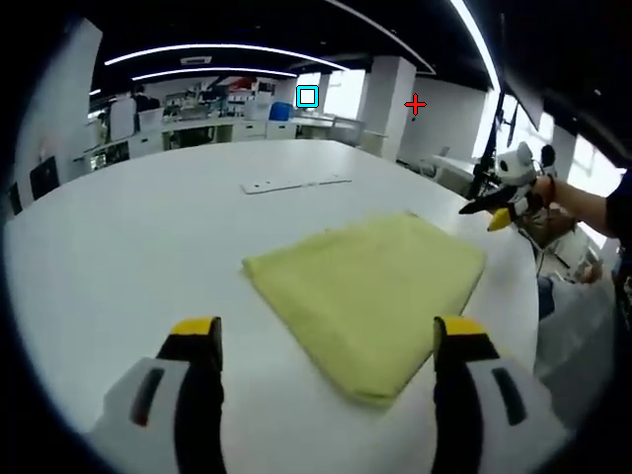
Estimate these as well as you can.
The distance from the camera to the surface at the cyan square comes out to 610 centimetres.
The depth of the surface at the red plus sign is 425 centimetres.
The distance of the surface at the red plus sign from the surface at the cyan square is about 375 centimetres.
